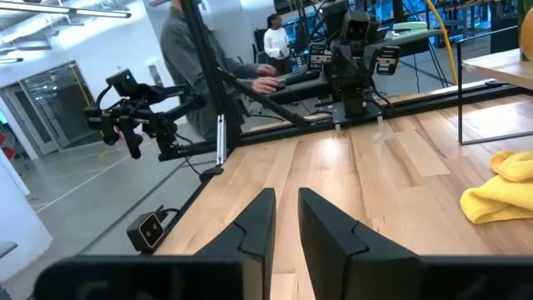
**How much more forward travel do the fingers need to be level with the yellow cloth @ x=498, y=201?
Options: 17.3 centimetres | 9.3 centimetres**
17.3 centimetres

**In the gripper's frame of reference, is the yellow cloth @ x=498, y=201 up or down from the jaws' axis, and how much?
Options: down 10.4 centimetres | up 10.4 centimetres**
down 10.4 centimetres

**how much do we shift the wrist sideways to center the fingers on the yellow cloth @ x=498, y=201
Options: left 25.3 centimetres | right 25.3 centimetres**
right 25.3 centimetres

